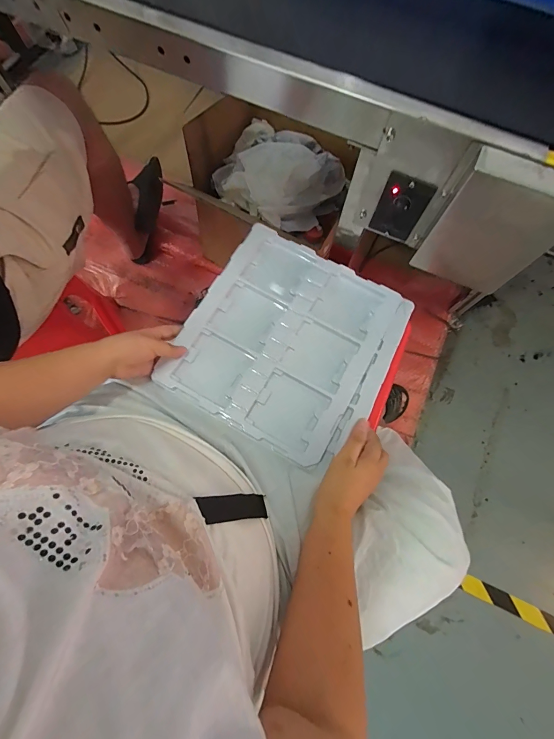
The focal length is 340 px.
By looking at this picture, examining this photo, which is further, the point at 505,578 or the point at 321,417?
the point at 505,578

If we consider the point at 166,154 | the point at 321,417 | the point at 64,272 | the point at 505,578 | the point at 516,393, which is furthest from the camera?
the point at 166,154

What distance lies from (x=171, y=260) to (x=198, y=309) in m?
0.675

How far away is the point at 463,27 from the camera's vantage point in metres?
0.437

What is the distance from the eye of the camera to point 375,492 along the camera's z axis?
1.555ft

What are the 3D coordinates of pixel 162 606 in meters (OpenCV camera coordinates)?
(-0.061, 0.126, 0.178)

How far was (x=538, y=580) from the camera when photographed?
91.7 cm

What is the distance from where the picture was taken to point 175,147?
1310 mm

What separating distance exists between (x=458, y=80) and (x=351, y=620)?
0.698 meters

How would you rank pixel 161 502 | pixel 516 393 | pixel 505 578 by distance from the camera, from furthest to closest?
pixel 516 393
pixel 505 578
pixel 161 502

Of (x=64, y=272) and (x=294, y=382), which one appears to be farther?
(x=64, y=272)

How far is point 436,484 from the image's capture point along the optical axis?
502 millimetres

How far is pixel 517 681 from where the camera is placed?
81.7cm

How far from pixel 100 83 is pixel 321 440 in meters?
1.754

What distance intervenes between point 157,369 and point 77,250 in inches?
11.33

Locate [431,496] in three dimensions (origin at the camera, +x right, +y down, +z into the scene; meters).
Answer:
(0.218, 0.180, 0.477)

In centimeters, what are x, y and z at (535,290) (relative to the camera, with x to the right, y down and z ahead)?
(88.2, -27.0, 116.0)

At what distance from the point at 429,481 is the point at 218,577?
14.75 inches

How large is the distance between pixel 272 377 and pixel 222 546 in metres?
0.265

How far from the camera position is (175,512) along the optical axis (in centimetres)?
26.1

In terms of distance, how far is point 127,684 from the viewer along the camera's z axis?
5.55 inches

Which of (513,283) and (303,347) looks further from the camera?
(513,283)

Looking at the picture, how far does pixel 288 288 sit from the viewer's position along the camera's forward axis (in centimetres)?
55.4
